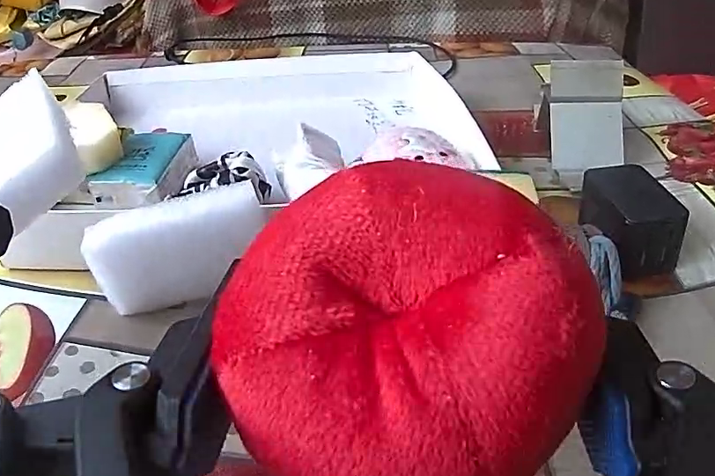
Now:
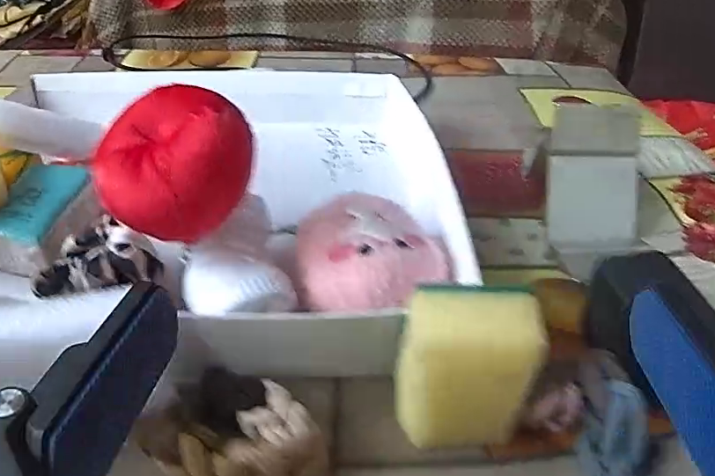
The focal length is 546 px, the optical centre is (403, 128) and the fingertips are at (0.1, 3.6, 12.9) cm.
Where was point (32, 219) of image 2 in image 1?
[147, 168]
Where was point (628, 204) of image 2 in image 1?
[617, 140]
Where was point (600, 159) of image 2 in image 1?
[589, 103]
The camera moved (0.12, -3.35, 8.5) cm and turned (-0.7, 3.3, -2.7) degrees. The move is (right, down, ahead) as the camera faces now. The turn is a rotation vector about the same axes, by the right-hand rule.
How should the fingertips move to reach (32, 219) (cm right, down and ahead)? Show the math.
Same point in image 1: (147, 168)
Lens distortion: too large to triangulate
Estimated depth ≈ 21.5 cm
Right of the camera ≈ -17.9 cm
Down from the camera ≈ 4.4 cm
Offset = (right, down, depth) - fingertips = (-17.9, 4.4, 21.5) - (0.1, 3.6, 12.9) = (-18.0, 0.8, 8.6) cm
Would closing now pinch that exact spot? no
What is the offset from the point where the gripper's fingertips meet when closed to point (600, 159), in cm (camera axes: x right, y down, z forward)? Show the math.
Same point in image 1: (589, 103)
Lens distortion: small
Without the rotation = (589, 103) rotated by (0.7, -3.3, 2.7) degrees = (556, 105)
Disparity in y = 105 - 159 = -54 px
Pixels from centre = 105 - 128 = -23 px
Depth = (focal length × move down - pixels from centre × move ahead) / disparity = (546 × (-3.35) - (-23) × 8.5) / (-54) = (-1829.1 - (-195.5)) / (-54) = -1633.6 / (-54) = 30.3 cm
Right of the camera ≈ 11.4 cm
Down from the camera ≈ 1.8 cm
Offset = (right, down, depth) - fingertips = (11.4, 1.8, 30.3) - (0.1, 3.6, 12.9) = (11.3, -1.8, 17.4) cm
Would closing now pinch that exact spot? no
